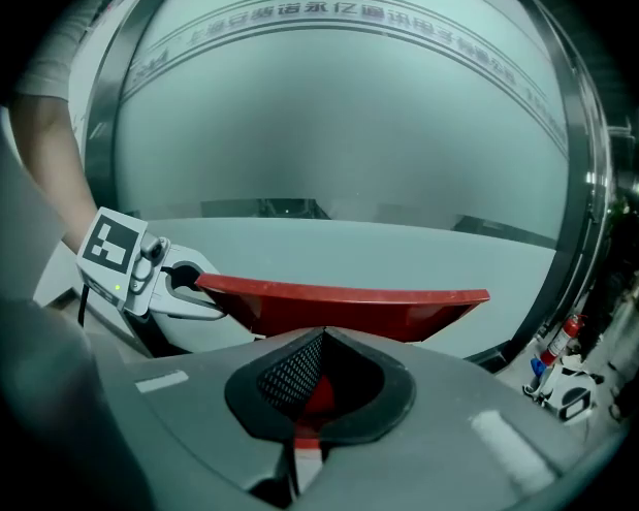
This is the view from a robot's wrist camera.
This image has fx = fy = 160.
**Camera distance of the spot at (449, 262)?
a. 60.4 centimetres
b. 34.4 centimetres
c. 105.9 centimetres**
b

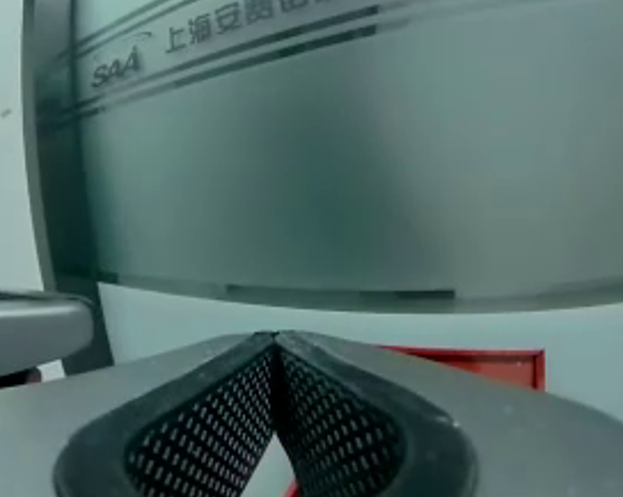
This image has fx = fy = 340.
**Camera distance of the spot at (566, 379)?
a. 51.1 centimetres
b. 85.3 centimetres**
a

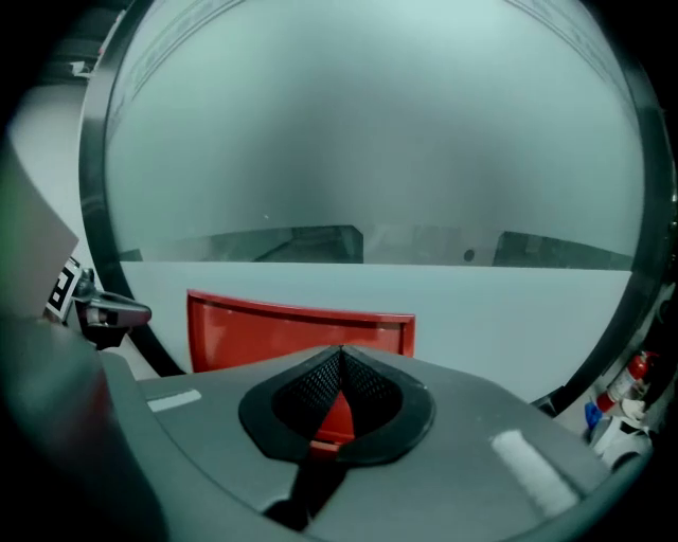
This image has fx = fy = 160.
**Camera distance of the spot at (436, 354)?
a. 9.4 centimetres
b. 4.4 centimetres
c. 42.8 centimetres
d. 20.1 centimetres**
d

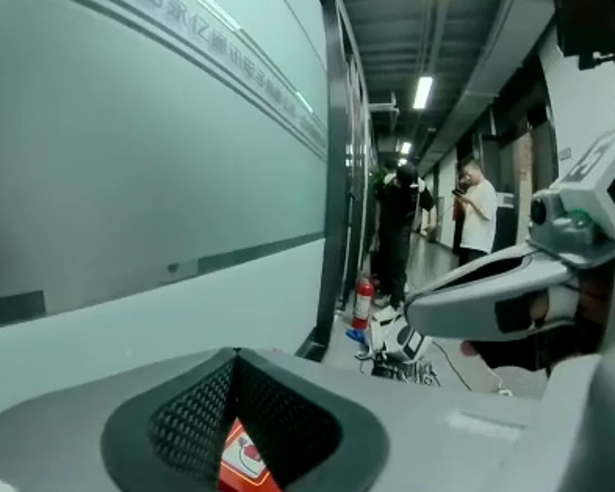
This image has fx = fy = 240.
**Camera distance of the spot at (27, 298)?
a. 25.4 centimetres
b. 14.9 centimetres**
b

